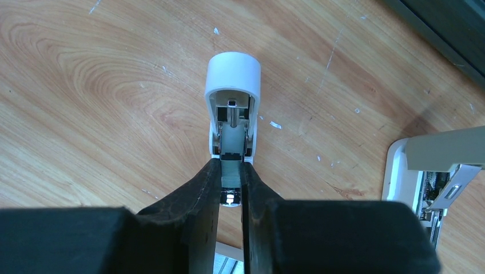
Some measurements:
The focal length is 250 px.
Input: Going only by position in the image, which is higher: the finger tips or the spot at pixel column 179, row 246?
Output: the finger tips
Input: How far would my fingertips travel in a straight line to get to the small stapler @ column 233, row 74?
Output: approx. 7.3 cm
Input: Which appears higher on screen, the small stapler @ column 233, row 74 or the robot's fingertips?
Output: the small stapler @ column 233, row 74
